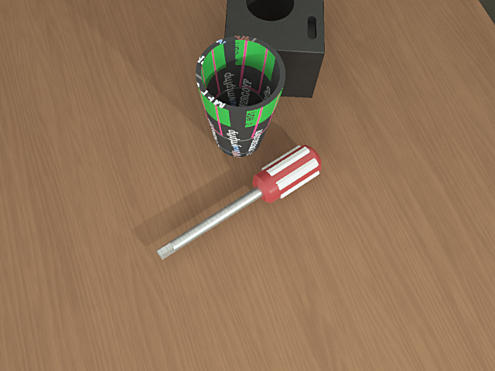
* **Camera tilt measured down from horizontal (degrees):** 68
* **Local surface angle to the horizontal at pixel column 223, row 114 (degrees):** 85
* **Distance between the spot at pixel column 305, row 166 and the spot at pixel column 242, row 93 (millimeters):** 66
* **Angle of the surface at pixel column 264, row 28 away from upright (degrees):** 90
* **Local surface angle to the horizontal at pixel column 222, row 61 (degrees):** 84
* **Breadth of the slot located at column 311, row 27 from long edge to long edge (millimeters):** 6
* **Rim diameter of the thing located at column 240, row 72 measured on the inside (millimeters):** 45
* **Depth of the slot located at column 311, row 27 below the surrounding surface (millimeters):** 7
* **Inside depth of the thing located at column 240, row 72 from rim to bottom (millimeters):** 75
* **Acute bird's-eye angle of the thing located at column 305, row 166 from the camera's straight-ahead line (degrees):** 51
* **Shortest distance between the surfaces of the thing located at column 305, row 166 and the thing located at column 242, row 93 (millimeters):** 16
